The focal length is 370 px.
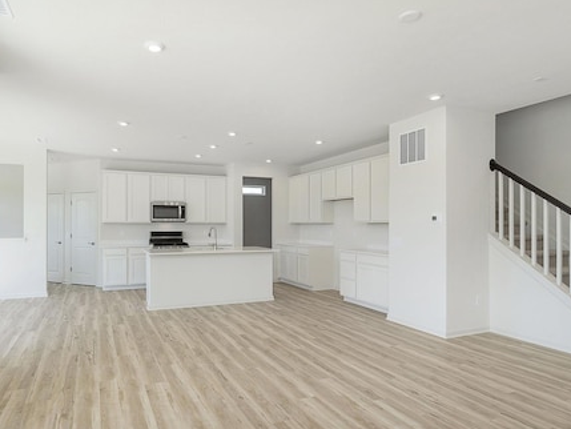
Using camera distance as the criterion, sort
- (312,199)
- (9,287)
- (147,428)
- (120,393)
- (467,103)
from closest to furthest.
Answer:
(147,428), (120,393), (467,103), (9,287), (312,199)

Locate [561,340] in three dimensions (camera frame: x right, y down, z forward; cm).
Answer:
(291, 136, 424)

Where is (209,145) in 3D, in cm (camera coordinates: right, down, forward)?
(-140, -123, 656)

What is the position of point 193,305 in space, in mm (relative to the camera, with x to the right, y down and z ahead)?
(-1526, 1500, 5821)

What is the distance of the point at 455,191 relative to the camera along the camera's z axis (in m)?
4.67

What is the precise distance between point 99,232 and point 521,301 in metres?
7.24

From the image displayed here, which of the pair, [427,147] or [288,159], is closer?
[427,147]

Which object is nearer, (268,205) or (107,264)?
(107,264)

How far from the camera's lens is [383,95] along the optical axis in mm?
4195

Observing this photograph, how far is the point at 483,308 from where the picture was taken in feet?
16.0

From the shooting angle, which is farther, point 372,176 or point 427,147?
point 372,176

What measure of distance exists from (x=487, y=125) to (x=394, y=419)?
3.89 meters

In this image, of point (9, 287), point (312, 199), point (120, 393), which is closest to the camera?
point (120, 393)

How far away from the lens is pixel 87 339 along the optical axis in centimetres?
400

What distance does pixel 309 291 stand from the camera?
7.53 meters

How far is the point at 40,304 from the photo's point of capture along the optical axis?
18.7ft

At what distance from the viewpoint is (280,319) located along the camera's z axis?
17.1ft

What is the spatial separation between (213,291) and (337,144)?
337cm

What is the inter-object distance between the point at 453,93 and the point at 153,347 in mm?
4249

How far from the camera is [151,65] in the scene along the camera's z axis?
10.5 feet

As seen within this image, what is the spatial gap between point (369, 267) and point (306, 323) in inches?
62.8

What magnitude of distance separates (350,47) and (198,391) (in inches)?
118

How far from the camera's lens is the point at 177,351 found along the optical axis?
147 inches
